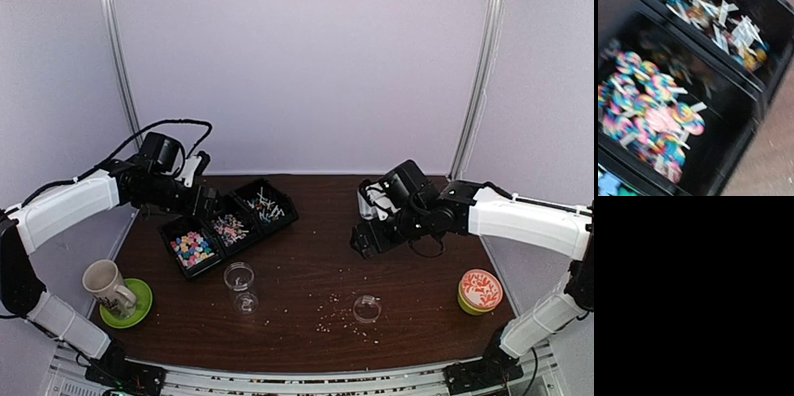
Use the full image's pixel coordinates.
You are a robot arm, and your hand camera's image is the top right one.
The sticks @ column 720, row 18 or the point at column 715, row 65: which one is farther away from the camera?
a) the point at column 715, row 65
b) the sticks @ column 720, row 18
-> b) the sticks @ column 720, row 18
Between the sticks @ column 720, row 18 and the point at column 631, row 15, what's the distance?
a) 13.8 centimeters
b) 21.9 centimeters
-> a) 13.8 centimeters
Can you tell how far the swirls @ column 645, row 107 is from the camera?
a) 19.7 centimeters
b) 27.9 centimeters
-> b) 27.9 centimeters
Is the point at column 610, row 160 in excess of 40 centimeters from the lens?
a) No
b) Yes
-> a) No
how far is the swirls @ column 645, row 107 from the point at column 715, row 65 in real life
a) 8.4 centimeters
b) 4.1 centimeters
c) 5.8 centimeters
-> a) 8.4 centimeters
Depth estimate for the point at column 697, row 24, please.
a) 127.0 centimeters
b) 32.5 centimeters
c) 64.2 centimeters
d) 251.1 centimeters
-> b) 32.5 centimeters
Which sits in front relative to the camera, the point at column 642, row 180 or the point at column 670, row 18?
a) the point at column 670, row 18
b) the point at column 642, row 180
-> b) the point at column 642, row 180
Measure the point at column 697, row 24 to the point at column 684, row 42, straight line.
a) 2.9 centimeters
b) 9.3 centimeters
c) 5.2 centimeters
-> b) 9.3 centimeters
